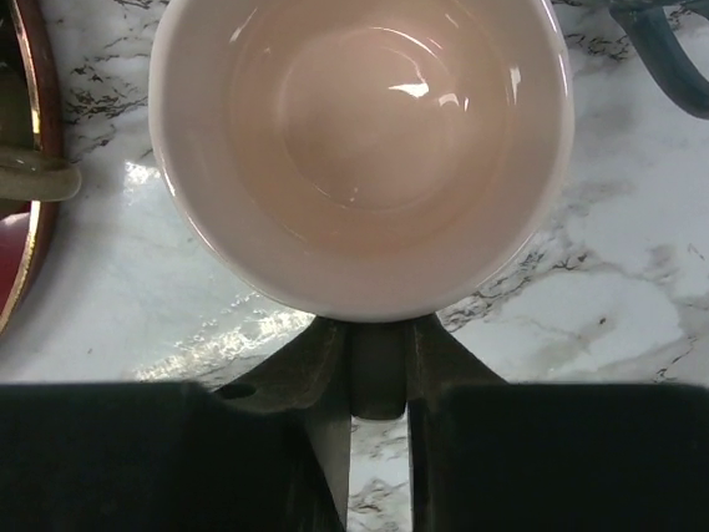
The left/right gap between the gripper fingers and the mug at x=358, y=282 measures 0.4 cm to the left.
